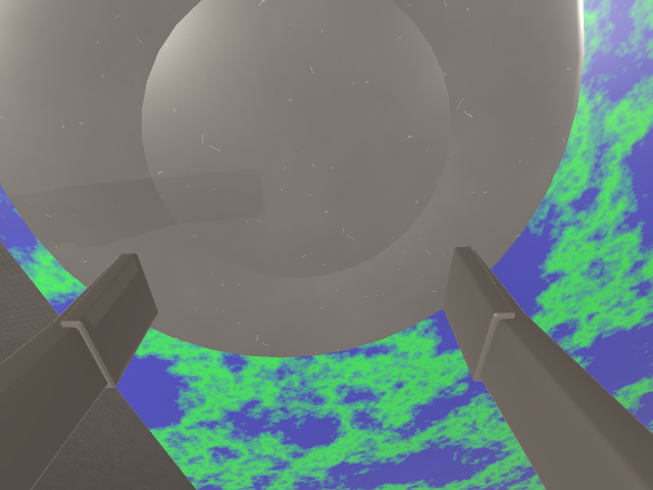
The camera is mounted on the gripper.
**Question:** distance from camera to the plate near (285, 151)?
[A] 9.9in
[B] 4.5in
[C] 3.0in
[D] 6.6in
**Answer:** [D]

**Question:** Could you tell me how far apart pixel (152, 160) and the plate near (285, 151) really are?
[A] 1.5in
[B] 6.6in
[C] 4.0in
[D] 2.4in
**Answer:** [D]

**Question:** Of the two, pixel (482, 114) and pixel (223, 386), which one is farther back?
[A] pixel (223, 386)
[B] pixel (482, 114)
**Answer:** [A]

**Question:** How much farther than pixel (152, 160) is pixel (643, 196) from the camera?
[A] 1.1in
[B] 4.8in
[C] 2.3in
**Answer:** [C]

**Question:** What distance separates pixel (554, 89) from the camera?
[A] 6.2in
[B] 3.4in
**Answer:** [A]

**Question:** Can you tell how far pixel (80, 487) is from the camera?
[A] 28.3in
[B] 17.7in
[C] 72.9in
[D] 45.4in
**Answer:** [C]

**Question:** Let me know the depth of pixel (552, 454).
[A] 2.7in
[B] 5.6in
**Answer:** [A]

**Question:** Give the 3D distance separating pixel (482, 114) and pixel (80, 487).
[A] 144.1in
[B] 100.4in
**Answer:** [B]

